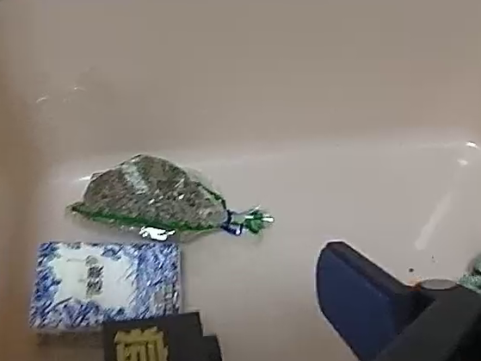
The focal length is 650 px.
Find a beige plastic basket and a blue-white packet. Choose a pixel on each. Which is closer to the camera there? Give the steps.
Beige plastic basket: at (317, 15), depth ≈ 30.8 cm
Blue-white packet: at (107, 283), depth ≈ 26.8 cm
Comparison: 26.8 < 30.8
Answer: blue-white packet
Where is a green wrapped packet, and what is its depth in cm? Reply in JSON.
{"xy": [154, 196], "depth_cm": 30.4}
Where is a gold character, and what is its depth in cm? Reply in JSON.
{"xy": [159, 351], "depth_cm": 22.6}
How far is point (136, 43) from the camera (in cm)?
30.8
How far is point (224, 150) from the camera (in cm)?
34.7
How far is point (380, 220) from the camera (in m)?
0.313
